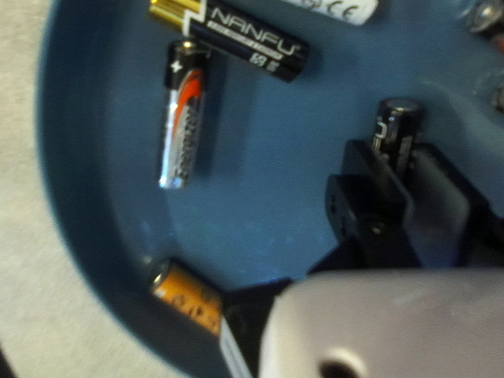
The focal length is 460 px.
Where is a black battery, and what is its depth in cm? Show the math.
Pixel: (401, 120)
Edge pixels: (375, 129), (415, 140)
Size in pixels = sqrt((415 - 375)**2 + (140 - 129)**2) = 41 px
True size ~ 1.3 cm
Distance from the camera = focal length * true size / size in pixels = 460 * 1.3 / 41 = 14.6 cm
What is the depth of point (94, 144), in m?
0.162
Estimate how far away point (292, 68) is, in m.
0.138
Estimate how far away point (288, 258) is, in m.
0.187
